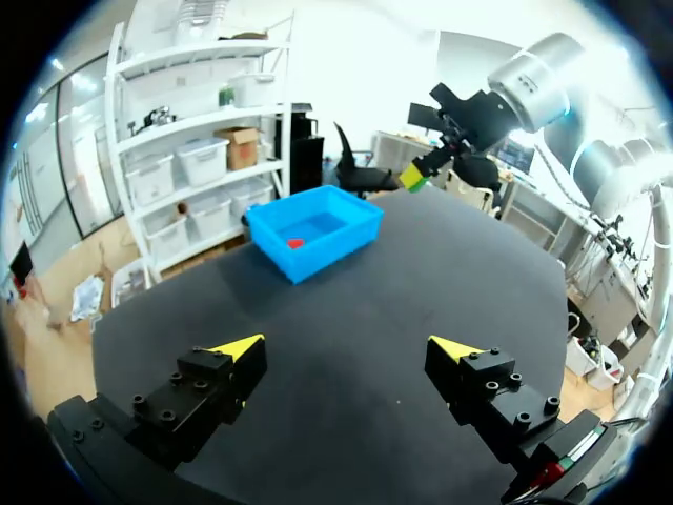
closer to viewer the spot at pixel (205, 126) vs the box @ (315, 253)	the box @ (315, 253)
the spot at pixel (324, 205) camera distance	54.0 cm
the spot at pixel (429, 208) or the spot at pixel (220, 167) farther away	the spot at pixel (220, 167)
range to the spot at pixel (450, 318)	34.0 cm
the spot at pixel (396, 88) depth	234.4 cm
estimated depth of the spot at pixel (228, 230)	140.1 cm
